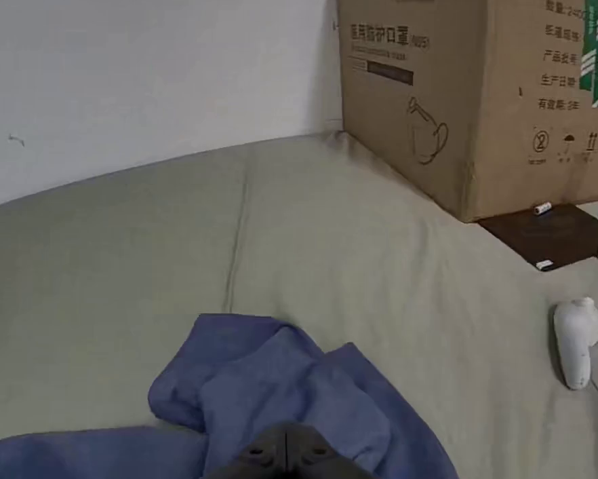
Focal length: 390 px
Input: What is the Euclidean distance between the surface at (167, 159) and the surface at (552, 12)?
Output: distance from the surface at (167, 159) to the surface at (552, 12) is roughly 95.4 cm
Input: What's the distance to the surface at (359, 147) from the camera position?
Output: The depth of the surface at (359, 147) is 97.0 cm.
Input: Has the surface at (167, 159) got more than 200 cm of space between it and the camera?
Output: no
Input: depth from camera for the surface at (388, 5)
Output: The distance between the lens and the surface at (388, 5) is 69.5 cm.
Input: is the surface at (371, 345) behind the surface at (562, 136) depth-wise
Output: no
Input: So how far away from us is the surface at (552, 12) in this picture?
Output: The camera sees the surface at (552, 12) at a depth of 46.2 cm.
